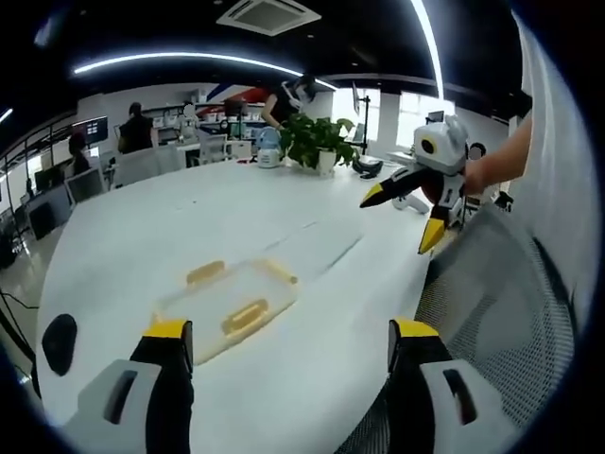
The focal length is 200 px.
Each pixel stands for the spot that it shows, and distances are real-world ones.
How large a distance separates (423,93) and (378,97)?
4.484 ft

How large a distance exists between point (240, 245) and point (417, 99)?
6.10 m

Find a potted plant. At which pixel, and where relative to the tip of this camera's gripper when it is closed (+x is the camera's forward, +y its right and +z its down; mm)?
(312, 142), offset (668, 58, -418)

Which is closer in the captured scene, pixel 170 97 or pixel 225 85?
pixel 170 97

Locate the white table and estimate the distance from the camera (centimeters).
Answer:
(142, 227), 38.9 centimeters

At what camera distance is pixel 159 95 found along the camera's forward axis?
3359 millimetres

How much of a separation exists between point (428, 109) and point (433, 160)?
585.9 centimetres

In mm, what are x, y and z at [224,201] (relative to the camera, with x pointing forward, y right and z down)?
(540, -212, -78)

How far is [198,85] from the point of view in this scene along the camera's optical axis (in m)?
3.97

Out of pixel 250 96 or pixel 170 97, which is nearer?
pixel 170 97

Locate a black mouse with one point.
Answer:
[59,340]

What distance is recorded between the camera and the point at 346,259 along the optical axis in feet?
1.11

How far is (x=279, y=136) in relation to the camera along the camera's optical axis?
0.93 metres

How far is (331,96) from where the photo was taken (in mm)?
5502

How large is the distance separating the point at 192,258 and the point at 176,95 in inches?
230.84

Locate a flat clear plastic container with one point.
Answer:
(227,298)

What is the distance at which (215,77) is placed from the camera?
3.99 metres

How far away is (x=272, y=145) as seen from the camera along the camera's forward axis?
0.93 m

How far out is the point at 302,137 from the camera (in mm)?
795

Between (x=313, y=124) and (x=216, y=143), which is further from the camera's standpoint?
(x=216, y=143)

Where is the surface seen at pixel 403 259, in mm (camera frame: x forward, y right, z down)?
(344, 198, 57)
